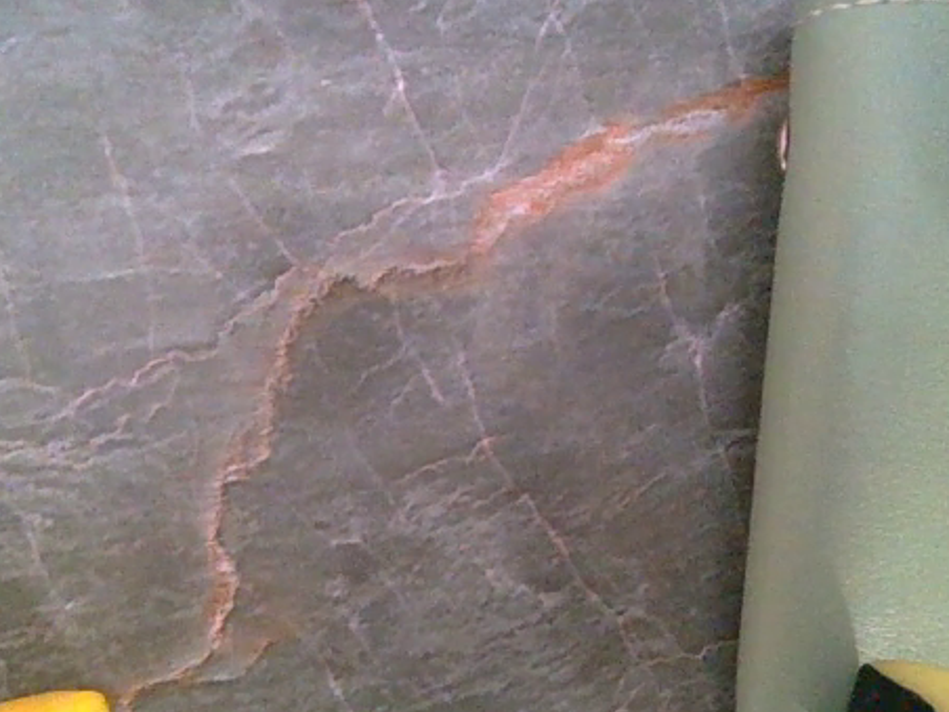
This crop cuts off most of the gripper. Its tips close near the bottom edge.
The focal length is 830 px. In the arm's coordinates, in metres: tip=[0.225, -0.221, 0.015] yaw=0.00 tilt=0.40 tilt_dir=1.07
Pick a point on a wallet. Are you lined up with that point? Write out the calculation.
Wallet: pixel (939, 379)
Spot straight below the gripper: (466, 681)
Error right in the image ≈ 0.050 m
Error up in the image ≈ 0.037 m
Image right, in the arm's axes = (cos(yaw), sin(yaw)) = (cos(0.00), sin(0.00)) = (1.000, 0.000)
Image up, in the arm's axes = (-sin(yaw), cos(yaw)) = (0.000, 1.000)
Move = error right × image right + error up × image up = 0.050 × (1.000, 0.000) + 0.037 × (0.000, 1.000) = (0.050, 0.037) m
Goal = tip + move = (0.225, -0.221) + (0.050, 0.037) = (0.275, -0.184) m
Length of the move = √(0.050² + 0.037²) = 0.062 m
Lined up (within 0.02 m)? 0.062 ≥ 0.02, so no
